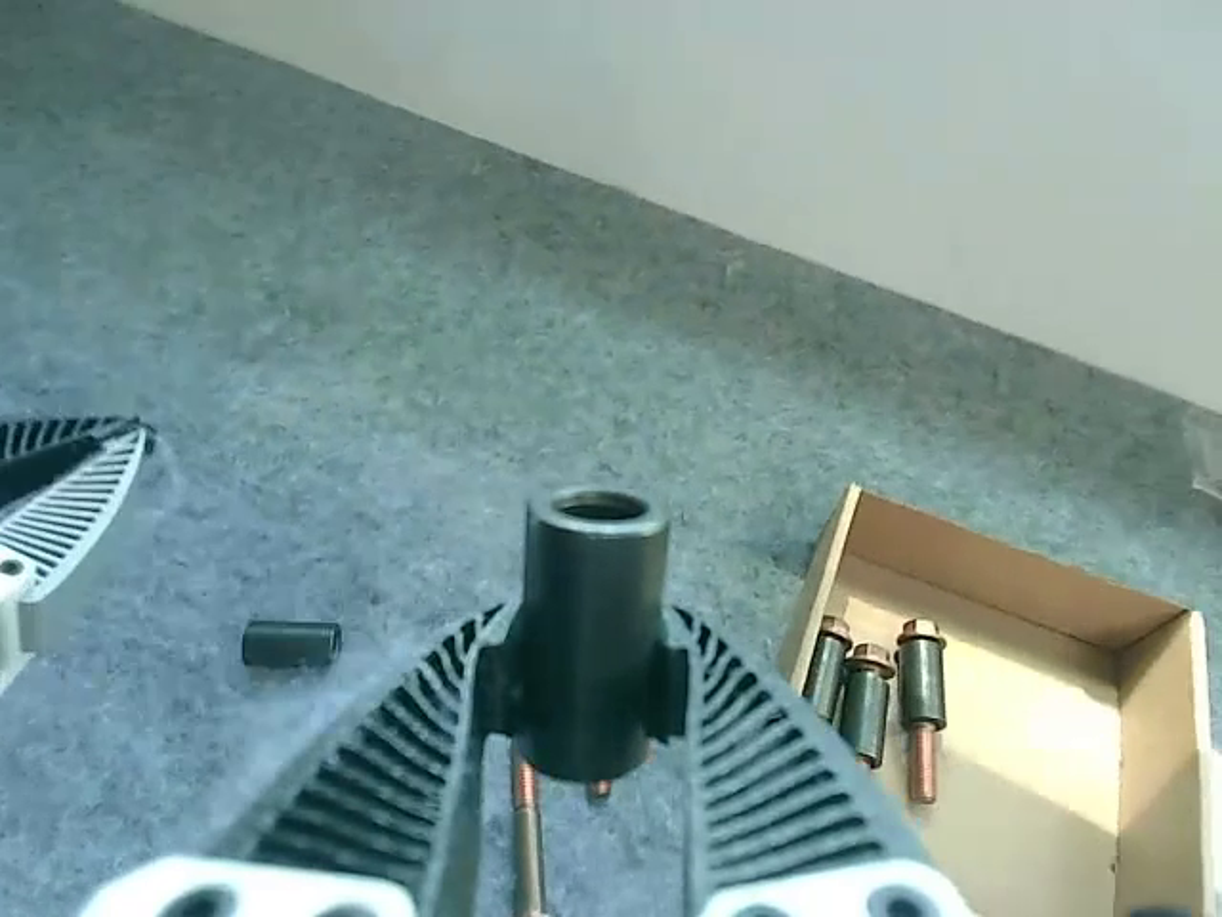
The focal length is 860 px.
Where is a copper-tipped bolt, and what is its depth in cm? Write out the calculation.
Pixel: (923, 682)
Edge pixels: (920, 619), (925, 803)
Size in the image = √((925 - 920)² + (803 - 619)²) = 184 px
Actual size ≈ 7.4 cm
Depth = focal length · actual size / size in the image = 860 · 7.4 / 184 = 34.6 cm
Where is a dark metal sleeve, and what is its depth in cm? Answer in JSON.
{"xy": [273, 644], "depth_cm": 33.7}
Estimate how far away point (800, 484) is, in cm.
43.3
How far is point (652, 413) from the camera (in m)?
0.448
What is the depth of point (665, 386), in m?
0.460
